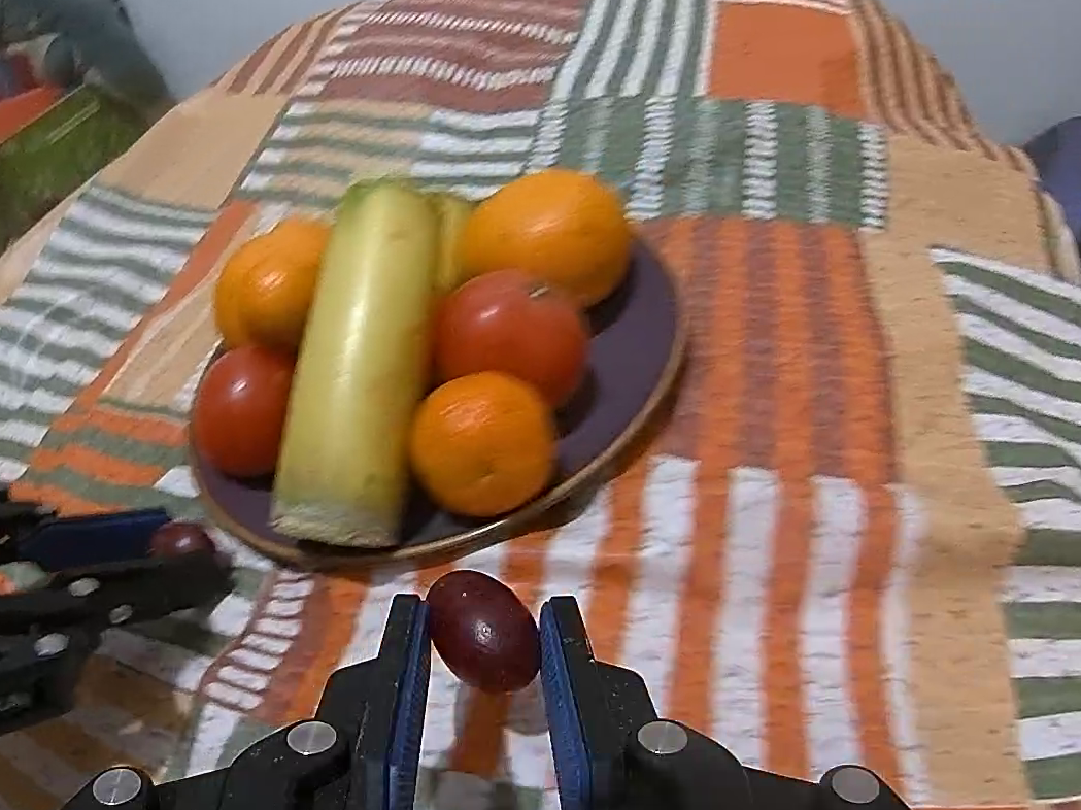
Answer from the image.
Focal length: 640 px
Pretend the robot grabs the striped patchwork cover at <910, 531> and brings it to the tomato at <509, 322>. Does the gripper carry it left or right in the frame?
Left.
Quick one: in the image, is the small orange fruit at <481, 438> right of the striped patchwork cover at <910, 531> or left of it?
Left.
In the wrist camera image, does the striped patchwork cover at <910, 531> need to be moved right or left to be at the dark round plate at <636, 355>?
Left.
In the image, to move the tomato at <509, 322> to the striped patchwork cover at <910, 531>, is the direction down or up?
Down.
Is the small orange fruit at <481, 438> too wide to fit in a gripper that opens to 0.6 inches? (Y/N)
Y.
